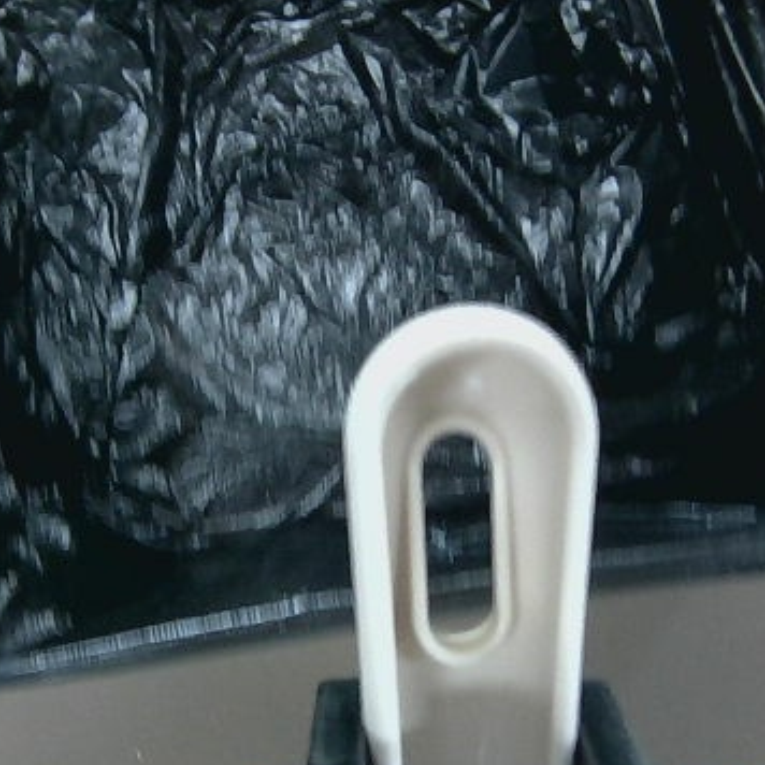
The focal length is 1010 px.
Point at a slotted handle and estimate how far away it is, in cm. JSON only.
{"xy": [471, 714], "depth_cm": 14.8}
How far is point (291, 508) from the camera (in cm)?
34.8
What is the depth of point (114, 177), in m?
0.34
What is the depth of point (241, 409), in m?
0.35
